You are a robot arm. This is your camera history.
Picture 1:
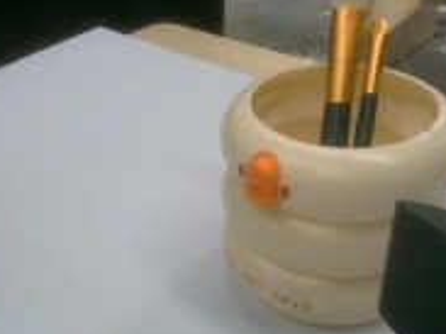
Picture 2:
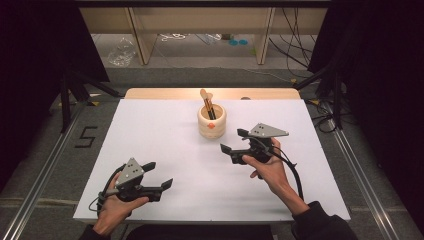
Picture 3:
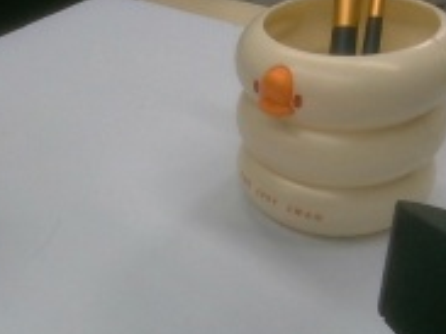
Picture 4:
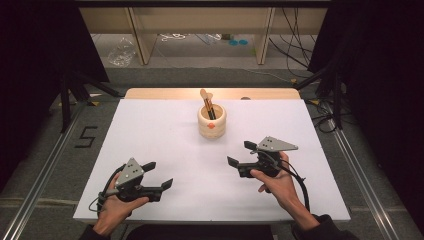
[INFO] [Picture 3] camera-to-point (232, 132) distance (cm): 37.2
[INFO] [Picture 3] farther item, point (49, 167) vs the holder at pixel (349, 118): point (49, 167)
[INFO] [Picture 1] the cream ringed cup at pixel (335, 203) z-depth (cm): 21.4
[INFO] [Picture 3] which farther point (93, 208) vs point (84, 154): point (84, 154)
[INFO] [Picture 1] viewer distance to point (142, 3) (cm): 127.6
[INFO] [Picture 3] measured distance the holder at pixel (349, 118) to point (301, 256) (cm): 7.8
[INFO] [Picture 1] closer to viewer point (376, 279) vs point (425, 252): point (425, 252)
